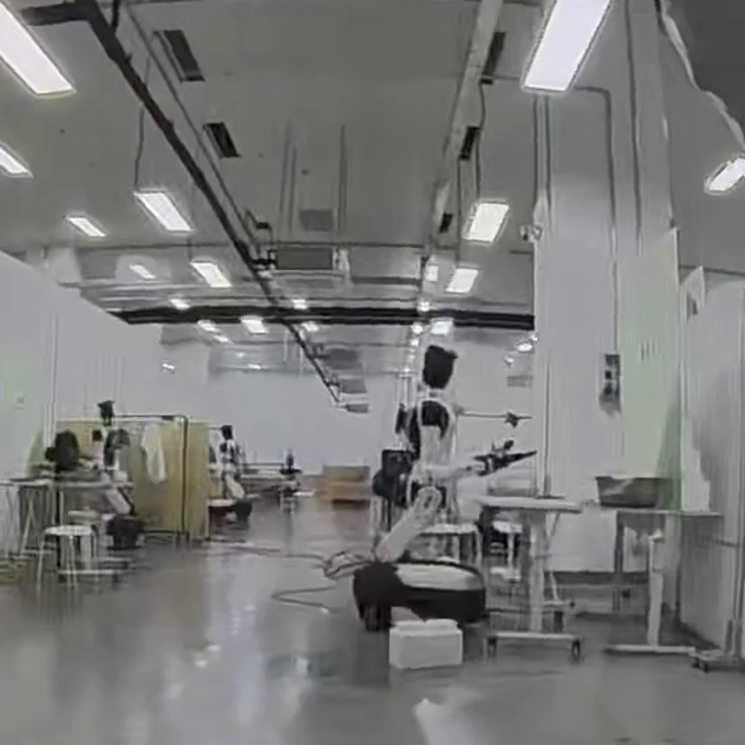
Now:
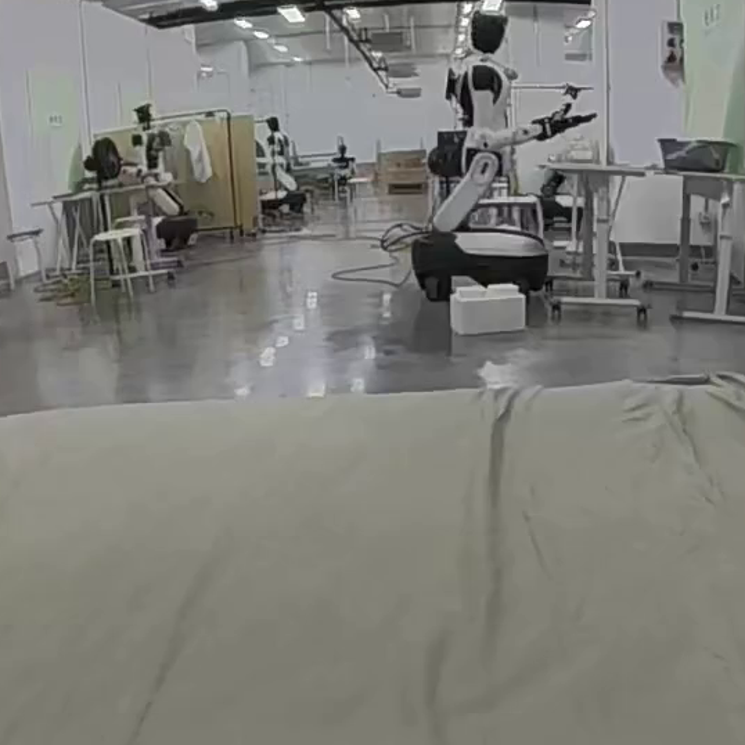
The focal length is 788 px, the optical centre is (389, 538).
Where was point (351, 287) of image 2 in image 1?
[291, 609]
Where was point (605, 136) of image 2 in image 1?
[543, 467]
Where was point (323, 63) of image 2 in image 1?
[279, 372]
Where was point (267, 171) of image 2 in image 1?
[218, 477]
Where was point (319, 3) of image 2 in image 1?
[280, 316]
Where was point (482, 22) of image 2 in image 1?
[433, 356]
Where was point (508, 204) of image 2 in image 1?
[449, 534]
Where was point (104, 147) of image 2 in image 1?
[65, 439]
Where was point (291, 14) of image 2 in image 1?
[253, 324]
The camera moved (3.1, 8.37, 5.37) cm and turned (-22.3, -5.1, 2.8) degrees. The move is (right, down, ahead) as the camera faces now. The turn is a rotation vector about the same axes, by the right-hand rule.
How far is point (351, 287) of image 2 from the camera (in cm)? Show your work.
Match in image 1: (291, 609)
Lens distortion: too large to triangulate
Depth by eye ~ 458.2 cm
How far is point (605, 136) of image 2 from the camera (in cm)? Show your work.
Match in image 1: (543, 467)
Lens distortion: too large to triangulate
Depth by eye ~ 495.9 cm
